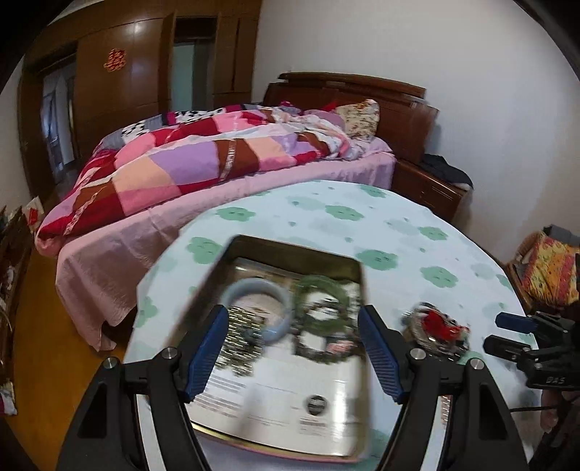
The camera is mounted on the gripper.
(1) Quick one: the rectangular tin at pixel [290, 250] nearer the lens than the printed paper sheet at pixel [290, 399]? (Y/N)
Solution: N.
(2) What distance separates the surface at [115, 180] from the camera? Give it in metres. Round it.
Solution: Roughly 0.57 m.
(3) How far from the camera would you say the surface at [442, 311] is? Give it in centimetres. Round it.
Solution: Roughly 24 cm.
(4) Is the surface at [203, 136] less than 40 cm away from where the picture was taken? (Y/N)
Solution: N.
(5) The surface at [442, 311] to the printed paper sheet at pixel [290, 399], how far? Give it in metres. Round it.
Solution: Roughly 0.22 m.
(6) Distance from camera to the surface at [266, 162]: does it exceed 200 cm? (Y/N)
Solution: N.
